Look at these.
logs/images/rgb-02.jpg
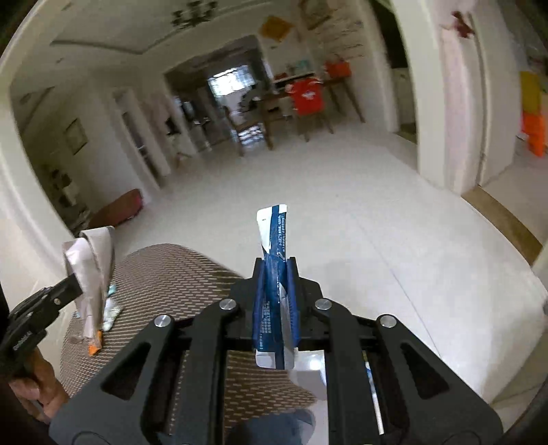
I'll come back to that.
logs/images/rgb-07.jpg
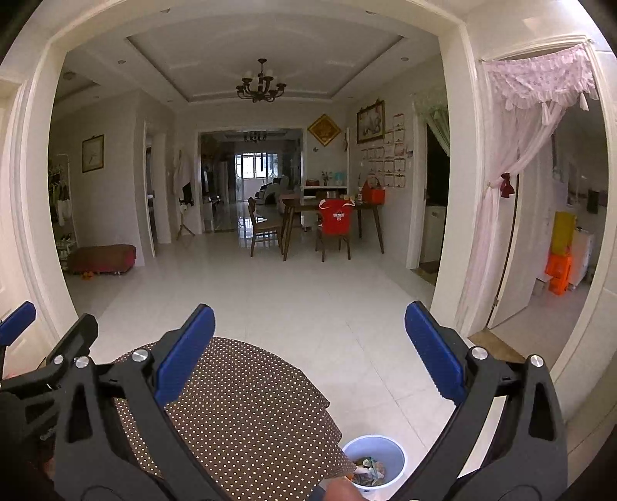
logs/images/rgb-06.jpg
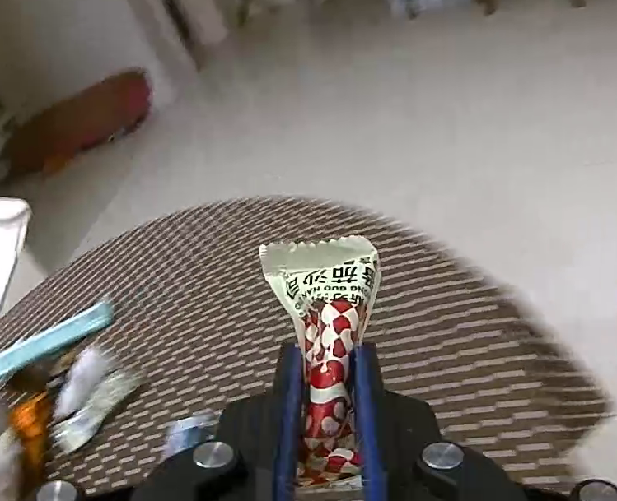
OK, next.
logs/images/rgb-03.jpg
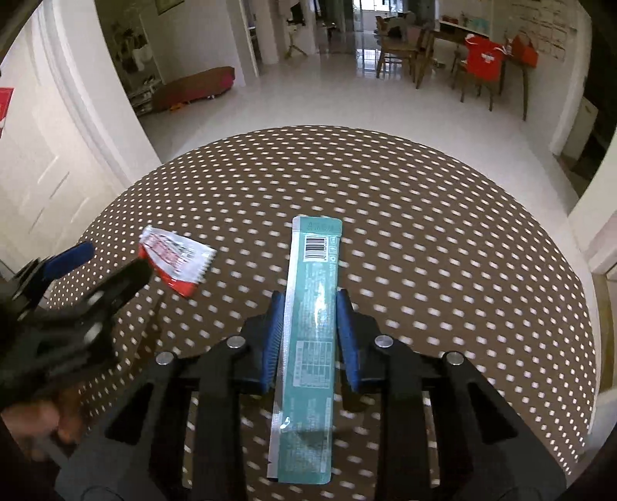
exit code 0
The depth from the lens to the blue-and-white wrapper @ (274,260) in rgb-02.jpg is 0.12m.
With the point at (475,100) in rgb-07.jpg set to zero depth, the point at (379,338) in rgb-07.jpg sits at 0.49m.
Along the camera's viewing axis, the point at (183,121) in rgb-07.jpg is 3.90m out.
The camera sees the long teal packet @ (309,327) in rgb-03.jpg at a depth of 0.11m.
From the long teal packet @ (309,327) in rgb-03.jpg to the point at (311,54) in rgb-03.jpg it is 4.57m.
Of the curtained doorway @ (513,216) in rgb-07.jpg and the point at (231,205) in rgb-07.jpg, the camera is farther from the point at (231,205) in rgb-07.jpg.
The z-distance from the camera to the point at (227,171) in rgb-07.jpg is 5.09m.
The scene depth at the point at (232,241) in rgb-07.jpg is 4.06m.
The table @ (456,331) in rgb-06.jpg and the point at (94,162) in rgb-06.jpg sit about 3.22m from each other.
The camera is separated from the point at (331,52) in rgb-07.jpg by 2.31m.
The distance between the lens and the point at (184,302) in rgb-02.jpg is 0.31m.
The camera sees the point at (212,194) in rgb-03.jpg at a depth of 0.19m.
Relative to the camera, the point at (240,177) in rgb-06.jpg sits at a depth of 2.11m.
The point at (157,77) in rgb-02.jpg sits 3.30m from the camera.
